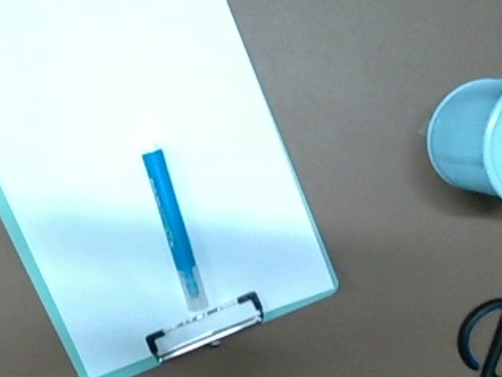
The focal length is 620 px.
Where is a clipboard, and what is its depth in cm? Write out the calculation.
Position in the image: (108, 56)
Opposite edges: (4, 219), (261, 93)
Size in the image = sqrt((261 - 4)^2 + (219 - 93)^2) = 286 px
Actual size ≈ 21.9 cm
Distance from the camera = focal length * actual size / size in the image = 620 * 21.9 / 286 = 47.5 cm
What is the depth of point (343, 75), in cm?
45.1
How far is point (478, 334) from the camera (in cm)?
48.7
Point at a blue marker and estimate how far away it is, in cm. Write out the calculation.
Position in the image: (154, 159)
Opposite edges: (151, 151), (199, 309)
Size in the image = sqrt((199 - 151)^2 + (309 - 151)^2) = 165 px
Actual size ≈ 12.8 cm
Distance from the camera = focal length * actual size / size in the image = 620 * 12.8 / 165 = 48.1 cm
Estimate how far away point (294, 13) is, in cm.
44.4
